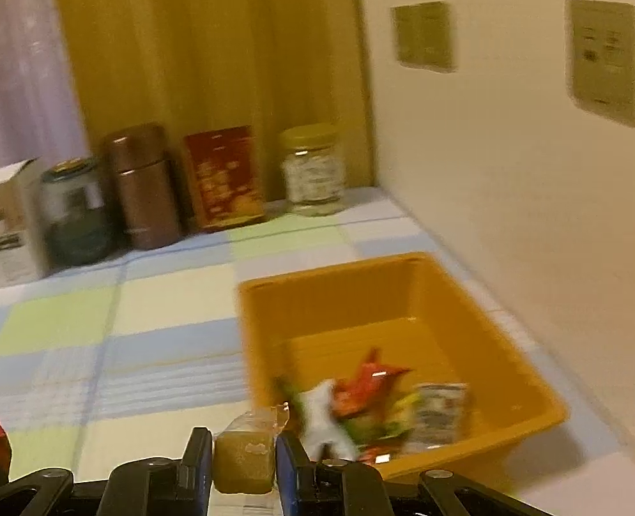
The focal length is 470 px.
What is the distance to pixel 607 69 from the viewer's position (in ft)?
0.979

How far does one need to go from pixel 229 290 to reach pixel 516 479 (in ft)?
1.381

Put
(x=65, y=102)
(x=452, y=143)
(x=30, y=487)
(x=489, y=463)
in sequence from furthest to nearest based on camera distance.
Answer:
(x=65, y=102), (x=452, y=143), (x=489, y=463), (x=30, y=487)

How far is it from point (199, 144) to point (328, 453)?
1.762ft

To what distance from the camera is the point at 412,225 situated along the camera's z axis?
750 mm

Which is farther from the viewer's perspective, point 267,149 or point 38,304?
point 267,149

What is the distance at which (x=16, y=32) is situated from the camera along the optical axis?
1284 millimetres

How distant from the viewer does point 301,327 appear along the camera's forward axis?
0.500 meters

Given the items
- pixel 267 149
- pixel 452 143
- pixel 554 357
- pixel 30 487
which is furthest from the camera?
pixel 267 149

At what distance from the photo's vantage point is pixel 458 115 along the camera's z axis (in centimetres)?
56.4

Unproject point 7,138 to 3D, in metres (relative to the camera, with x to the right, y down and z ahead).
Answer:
(-1.072, -0.472, 1.411)

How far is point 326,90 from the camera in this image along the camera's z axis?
2.696ft

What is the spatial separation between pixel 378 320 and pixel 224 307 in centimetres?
18.9

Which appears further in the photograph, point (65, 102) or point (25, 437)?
point (65, 102)

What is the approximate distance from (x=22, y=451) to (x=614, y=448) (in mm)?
544

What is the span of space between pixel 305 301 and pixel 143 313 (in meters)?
0.228

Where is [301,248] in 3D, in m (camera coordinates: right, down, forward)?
(-0.023, -0.014, 0.703)

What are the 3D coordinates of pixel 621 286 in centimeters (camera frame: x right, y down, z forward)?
(25.3, 1.3, 33.7)

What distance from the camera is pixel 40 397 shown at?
0.438m

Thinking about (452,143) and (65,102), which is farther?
(65,102)

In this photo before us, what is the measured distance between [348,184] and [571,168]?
1.824 feet

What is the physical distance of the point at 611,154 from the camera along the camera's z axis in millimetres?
325

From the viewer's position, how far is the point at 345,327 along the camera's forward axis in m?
0.510
